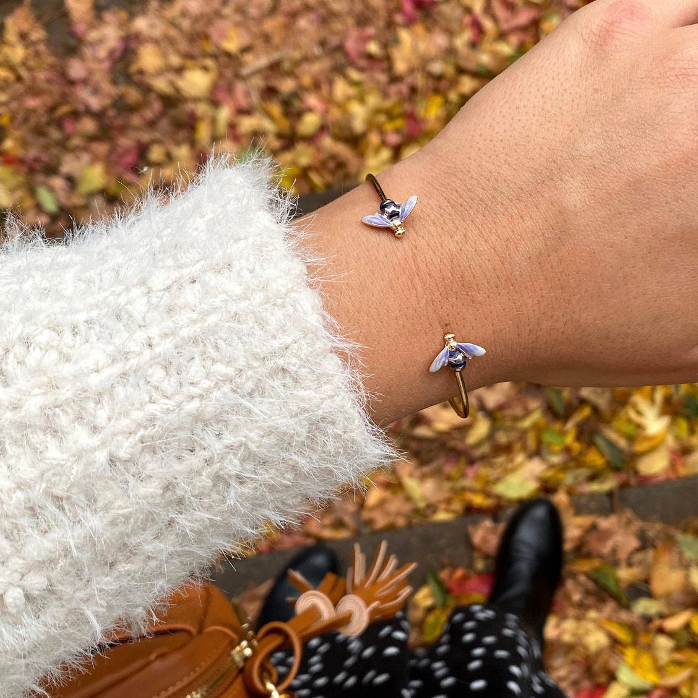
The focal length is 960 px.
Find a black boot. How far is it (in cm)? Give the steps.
Pixel: (530, 563)
Opposite edges: (526, 625), (539, 499)
Size in pixels = √((539 - 526)² + (625 - 499)²) = 127 px
Physical size ≈ 15.0 cm
Distance from the camera = focal length × physical size / size in pixels = 960 × 15.0 / 127 = 113.4 cm
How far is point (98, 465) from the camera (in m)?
0.527
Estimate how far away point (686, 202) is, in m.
0.620
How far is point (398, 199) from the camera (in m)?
0.655
